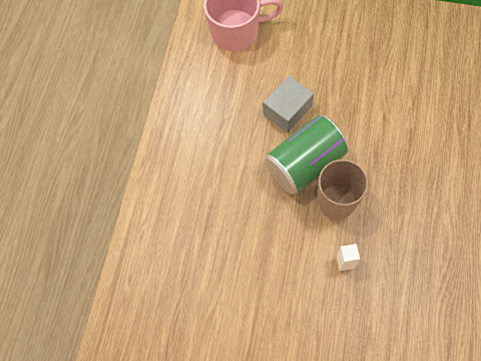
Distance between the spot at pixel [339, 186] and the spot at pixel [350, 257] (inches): 5.4
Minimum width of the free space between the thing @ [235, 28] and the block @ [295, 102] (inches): 4.0
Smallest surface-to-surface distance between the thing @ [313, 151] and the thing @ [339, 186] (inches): 0.4
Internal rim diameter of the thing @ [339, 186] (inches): 2.5
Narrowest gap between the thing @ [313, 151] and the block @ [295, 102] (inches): 0.8
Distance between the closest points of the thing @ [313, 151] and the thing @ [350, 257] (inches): 4.1
